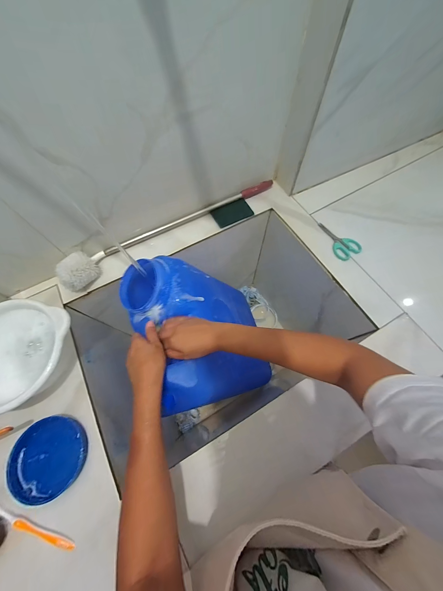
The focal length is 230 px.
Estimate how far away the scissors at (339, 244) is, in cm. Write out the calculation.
Opposite edges: (317, 224), (361, 247)
Physical span across the view ≈ 12.6 cm
Span in pixels = √((361 - 317)² + (247 - 224)²) = 50 px
Distance from the camera = focal length · physical span / span in pixels = 230 · 12.6 / 50 = 58.0 cm
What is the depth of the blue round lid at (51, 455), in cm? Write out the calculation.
Opposite edges: (47, 417), (46, 503)
Physical span across the view ≈ 15.3 cm
Span in pixels = √((47 - 46)² + (503 - 417)²) = 86 px
Distance from the camera = focal length · physical span / span in pixels = 230 · 15.3 / 86 = 40.9 cm
